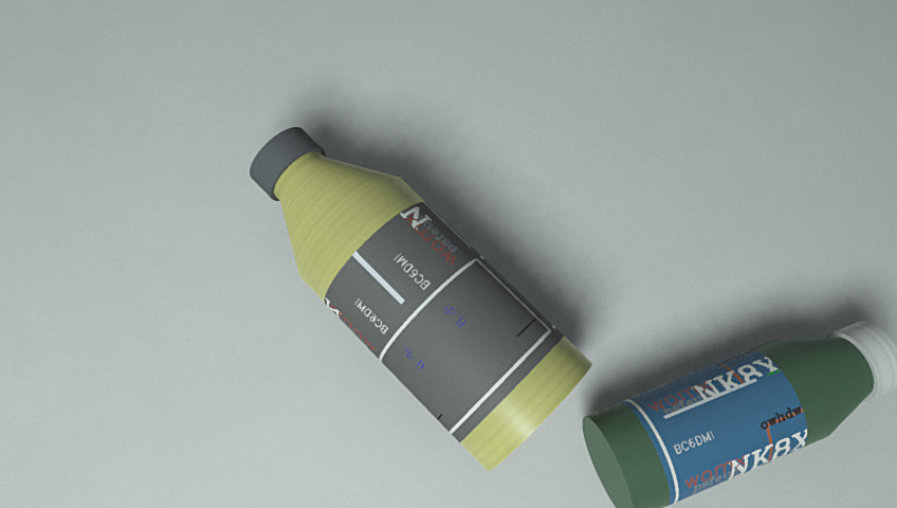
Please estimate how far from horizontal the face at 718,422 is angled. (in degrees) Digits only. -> 4
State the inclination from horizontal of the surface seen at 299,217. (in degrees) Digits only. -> 47
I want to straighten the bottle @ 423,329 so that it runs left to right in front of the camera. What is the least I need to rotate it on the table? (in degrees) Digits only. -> 45
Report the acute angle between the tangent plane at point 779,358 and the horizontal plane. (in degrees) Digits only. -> 43
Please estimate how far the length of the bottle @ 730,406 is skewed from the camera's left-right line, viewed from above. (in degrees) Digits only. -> 21
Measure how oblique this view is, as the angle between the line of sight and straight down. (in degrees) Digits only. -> 16
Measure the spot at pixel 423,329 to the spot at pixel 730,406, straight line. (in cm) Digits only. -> 12
